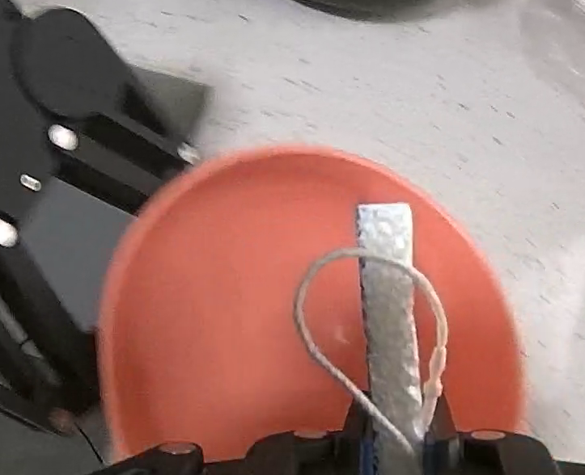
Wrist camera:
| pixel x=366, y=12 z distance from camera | 37.6 centimeters |
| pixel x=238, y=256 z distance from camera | 20.8 centimeters |
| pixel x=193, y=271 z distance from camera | 20.0 centimeters |
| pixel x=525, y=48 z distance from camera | 41.7 centimeters |
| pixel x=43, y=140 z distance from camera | 17.6 centimeters |
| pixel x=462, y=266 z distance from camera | 20.1 centimeters |
